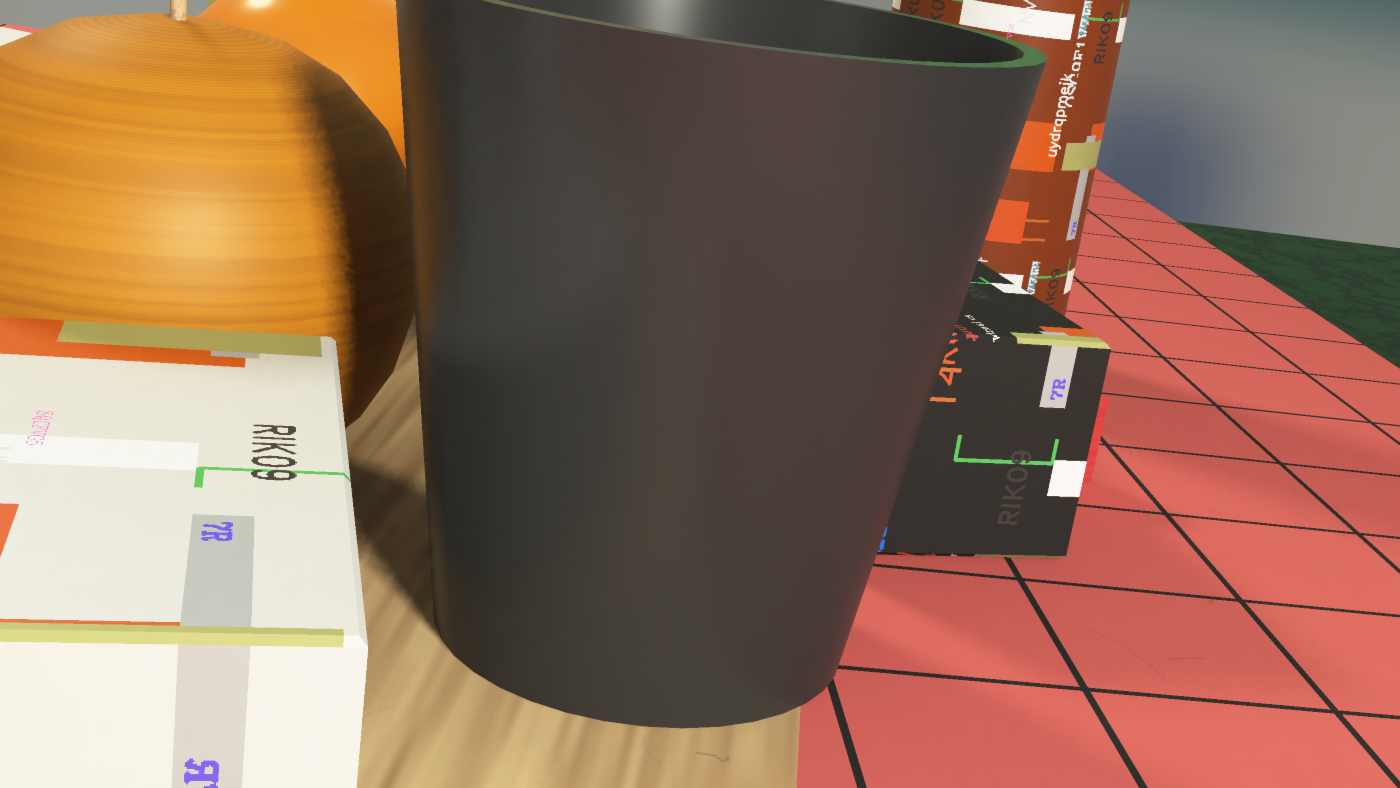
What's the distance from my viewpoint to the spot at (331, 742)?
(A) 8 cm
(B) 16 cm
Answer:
(B) 16 cm
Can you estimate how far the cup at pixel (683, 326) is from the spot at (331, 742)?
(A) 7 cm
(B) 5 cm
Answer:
(A) 7 cm
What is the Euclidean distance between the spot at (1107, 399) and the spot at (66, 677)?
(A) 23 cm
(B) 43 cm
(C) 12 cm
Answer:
(A) 23 cm
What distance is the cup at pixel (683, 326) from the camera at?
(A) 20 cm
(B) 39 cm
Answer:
(A) 20 cm
